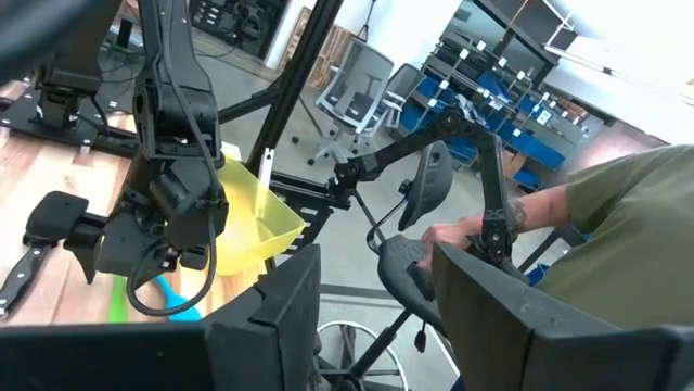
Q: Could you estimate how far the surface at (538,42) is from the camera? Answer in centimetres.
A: Approx. 524.3 cm
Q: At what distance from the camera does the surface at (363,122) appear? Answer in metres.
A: Approx. 3.160 m
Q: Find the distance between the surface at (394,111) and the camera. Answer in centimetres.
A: Approx. 344.7 cm
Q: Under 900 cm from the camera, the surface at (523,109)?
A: Yes
